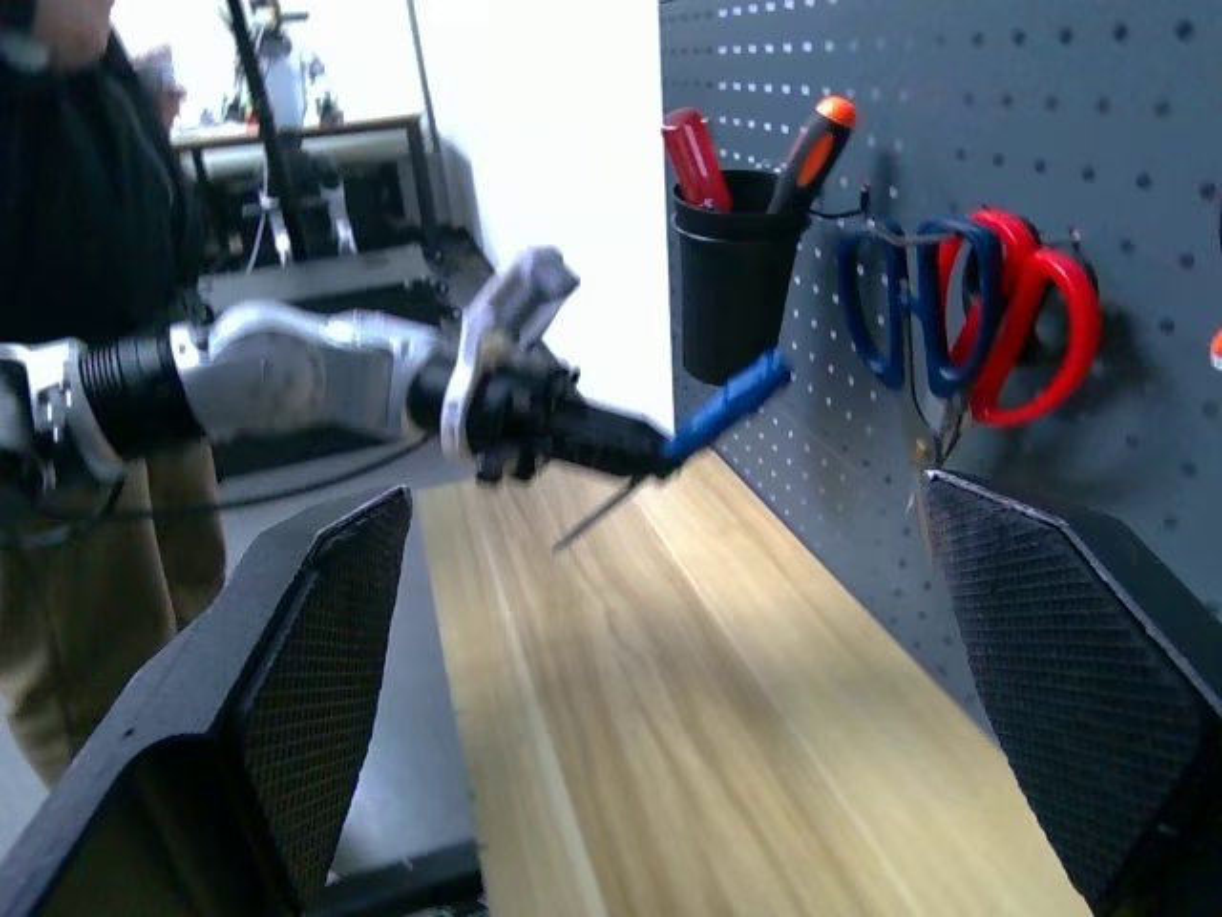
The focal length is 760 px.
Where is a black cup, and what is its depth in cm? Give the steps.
Pixel: (736, 256)
Endpoints: (681, 280), (790, 274)
Size in the image = sqrt((790 - 681)^2 + (280 - 274)^2) = 109 px
True size: about 6.7 cm
Distance from the camera = focal length * true size / size in the image = 760 * 6.7 / 109 = 46.7 cm
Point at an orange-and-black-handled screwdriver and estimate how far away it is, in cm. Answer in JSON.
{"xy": [825, 134], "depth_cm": 38.8}
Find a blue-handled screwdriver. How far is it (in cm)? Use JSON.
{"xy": [766, 377], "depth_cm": 34.9}
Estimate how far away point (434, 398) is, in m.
0.386
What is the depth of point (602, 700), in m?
0.477
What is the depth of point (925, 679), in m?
0.469
